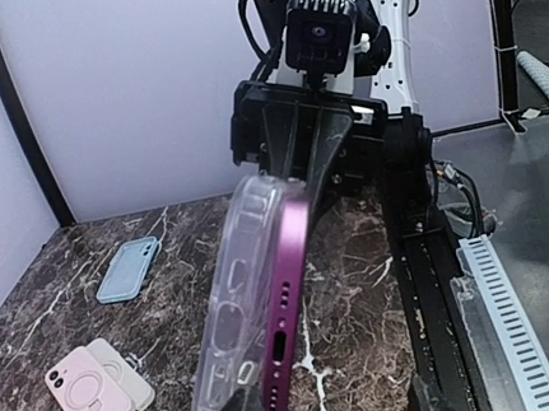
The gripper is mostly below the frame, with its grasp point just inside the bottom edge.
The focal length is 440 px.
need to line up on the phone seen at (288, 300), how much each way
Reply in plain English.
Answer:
Shift 1.1 centimetres left and 2.0 centimetres up.
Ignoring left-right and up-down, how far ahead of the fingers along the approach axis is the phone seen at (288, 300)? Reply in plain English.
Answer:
The phone seen at (288, 300): 1.5 centimetres.
